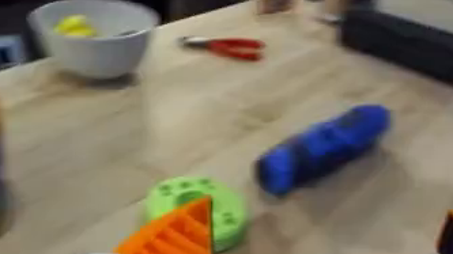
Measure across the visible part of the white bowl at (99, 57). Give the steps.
True size ≈ 13.0 cm
Edges: (40, 38), (148, 38)
Apparent size = 148 - 40 = 108 px
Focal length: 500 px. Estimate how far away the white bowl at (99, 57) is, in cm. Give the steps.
Depth = focal length · true size / apparent size = 500 · 13.0 / 108 = 60.2 cm
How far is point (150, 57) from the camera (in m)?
0.729
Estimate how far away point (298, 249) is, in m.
0.429
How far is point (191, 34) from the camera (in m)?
0.826
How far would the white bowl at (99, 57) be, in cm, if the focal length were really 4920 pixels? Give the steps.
Depth = focal length · true size / apparent size = 4920 · 13.0 / 108 = 592.2 cm
